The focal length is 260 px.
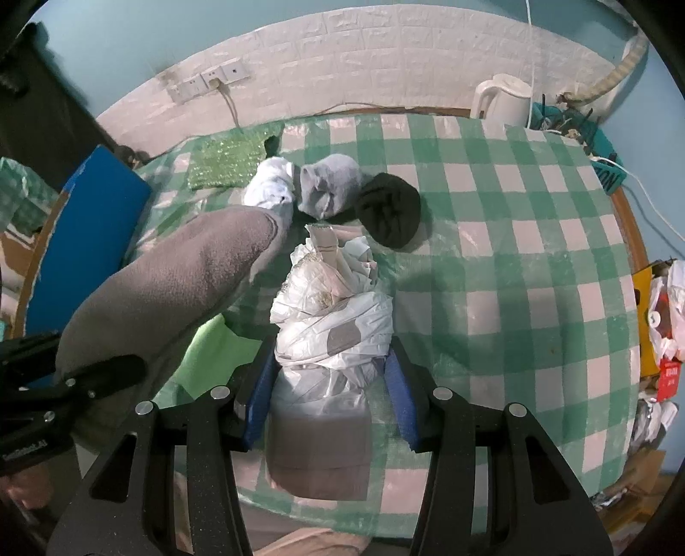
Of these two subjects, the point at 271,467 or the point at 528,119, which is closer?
the point at 271,467

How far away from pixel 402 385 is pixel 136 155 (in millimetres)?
1416

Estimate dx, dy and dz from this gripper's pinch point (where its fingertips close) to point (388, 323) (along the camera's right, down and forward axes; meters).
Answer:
(0.023, -0.017, -0.023)

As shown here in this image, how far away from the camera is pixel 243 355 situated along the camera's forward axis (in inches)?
8.28

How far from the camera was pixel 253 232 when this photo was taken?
13.6 centimetres

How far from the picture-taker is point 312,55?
0.584 m

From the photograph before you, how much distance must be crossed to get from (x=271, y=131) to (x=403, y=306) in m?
0.257

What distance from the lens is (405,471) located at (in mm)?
142

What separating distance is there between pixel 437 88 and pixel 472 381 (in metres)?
0.860

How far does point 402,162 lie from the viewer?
24.9 cm

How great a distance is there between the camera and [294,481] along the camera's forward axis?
7.9cm

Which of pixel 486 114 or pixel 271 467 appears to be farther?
pixel 486 114

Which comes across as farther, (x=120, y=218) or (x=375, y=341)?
(x=120, y=218)

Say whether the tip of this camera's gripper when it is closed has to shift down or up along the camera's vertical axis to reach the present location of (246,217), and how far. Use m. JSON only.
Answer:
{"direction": "up", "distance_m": 0.070}

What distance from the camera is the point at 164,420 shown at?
63 mm

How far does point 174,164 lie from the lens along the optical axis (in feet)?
1.012

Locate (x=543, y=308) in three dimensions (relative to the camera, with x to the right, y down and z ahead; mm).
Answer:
(182, 27, 172)

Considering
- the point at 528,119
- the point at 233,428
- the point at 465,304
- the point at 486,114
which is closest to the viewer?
the point at 233,428

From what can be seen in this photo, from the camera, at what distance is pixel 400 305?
20.6 cm

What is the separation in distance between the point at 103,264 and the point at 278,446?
1.027ft

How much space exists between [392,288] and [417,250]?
0.135 ft

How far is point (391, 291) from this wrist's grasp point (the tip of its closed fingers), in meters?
0.099

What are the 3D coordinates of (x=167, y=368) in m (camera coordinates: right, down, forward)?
(-0.098, 0.055, 0.129)

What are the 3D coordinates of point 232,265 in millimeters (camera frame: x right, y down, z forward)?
(-50, -6, 129)

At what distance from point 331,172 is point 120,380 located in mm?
208

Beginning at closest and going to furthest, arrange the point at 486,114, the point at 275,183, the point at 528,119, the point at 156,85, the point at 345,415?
the point at 345,415, the point at 275,183, the point at 528,119, the point at 486,114, the point at 156,85

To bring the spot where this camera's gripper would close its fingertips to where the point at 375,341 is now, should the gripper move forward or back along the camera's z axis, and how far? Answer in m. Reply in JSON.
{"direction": "back", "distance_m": 0.029}
